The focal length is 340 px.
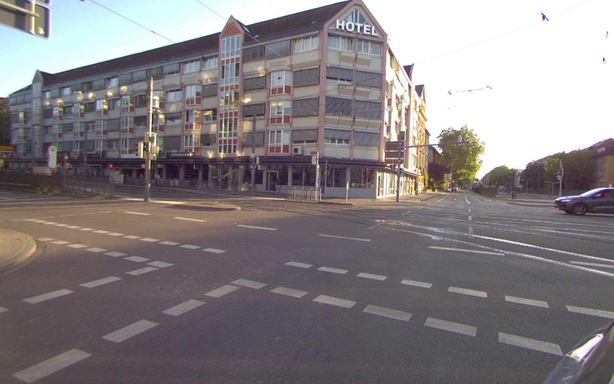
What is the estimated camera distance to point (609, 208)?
19.8 m

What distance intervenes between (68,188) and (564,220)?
93.4 ft

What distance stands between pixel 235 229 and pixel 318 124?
25.4 metres

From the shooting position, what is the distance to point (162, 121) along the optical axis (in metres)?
45.9

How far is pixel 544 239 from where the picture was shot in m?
9.36

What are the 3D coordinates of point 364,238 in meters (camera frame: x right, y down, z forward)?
(1.48, 1.14, 8.71)

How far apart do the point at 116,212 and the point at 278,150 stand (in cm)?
2368

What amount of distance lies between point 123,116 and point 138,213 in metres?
43.2

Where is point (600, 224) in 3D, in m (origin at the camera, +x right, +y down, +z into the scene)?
(12.31, 1.31, 14.36)

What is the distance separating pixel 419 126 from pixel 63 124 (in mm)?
64279

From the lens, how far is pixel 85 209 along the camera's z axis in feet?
46.4

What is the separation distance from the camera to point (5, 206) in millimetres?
14491

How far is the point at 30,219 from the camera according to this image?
11109 mm

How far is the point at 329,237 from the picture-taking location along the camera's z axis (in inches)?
351

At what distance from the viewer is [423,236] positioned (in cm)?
932

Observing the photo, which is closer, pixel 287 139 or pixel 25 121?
pixel 287 139

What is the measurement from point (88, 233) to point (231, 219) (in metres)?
4.31

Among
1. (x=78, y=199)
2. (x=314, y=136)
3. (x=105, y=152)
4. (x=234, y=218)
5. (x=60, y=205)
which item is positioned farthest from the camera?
(x=105, y=152)

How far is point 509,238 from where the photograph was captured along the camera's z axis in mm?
9489

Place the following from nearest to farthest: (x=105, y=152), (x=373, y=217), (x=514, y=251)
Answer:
(x=514, y=251) → (x=373, y=217) → (x=105, y=152)

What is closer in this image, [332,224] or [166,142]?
[332,224]

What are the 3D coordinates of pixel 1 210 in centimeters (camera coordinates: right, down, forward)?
(-1197, 70, 1322)

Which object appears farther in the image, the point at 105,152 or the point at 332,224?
the point at 105,152
